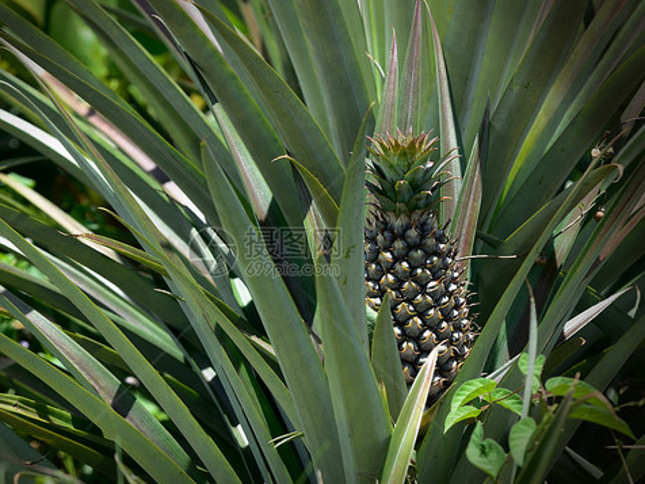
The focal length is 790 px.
Q1. So how far away from us is the pineapple crown at column 404, row 171 in this picture?
a: 53.3 centimetres
b: 35.6 centimetres
c: 79.7 centimetres
A1. c

Q2. Depth reading at the pineapple at column 413, row 256?
a: 54.2 centimetres
b: 80.6 centimetres
A2. b

Q3. Please report the distance between the lens and the point at column 334, row 312.
a: 126.5 centimetres
b: 31.0 centimetres
c: 62.7 centimetres
d: 15.4 centimetres
A3. c

Q4. How much distance separates the camera from the point at column 346, row 365?
a: 34.6 centimetres
b: 65.1 centimetres
c: 18.4 centimetres
A4. b

Q5. Say the depth of the point at column 244, row 92.
a: 167.0 centimetres
b: 312.3 centimetres
c: 89.3 centimetres
A5. c

Q6. how far between the pineapple at column 413, row 256 and the point at column 346, row 365
a: 19.7 centimetres
b: 41.3 centimetres
c: 86.4 centimetres
A6. a

Q7. In the actual world, the point at column 244, row 92 is how far from the pineapple crown at column 404, row 171?
a: 87.9 centimetres
b: 43.3 centimetres
c: 21.3 centimetres
A7. c

Q8. In this picture, how far from the camera is the point at column 415, row 304?
a: 81.7 centimetres
b: 37.8 centimetres
c: 381.9 centimetres
d: 176.7 centimetres
A8. a

